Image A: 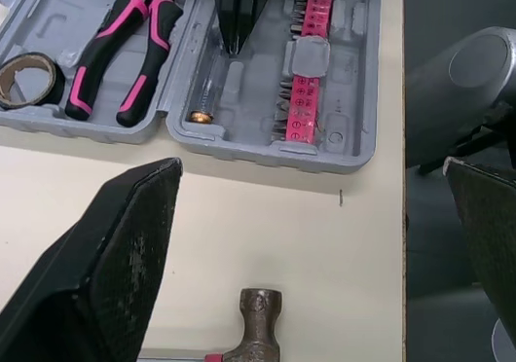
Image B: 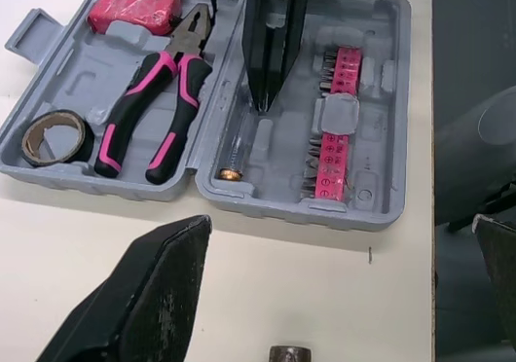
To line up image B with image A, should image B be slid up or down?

up

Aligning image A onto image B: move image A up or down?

down

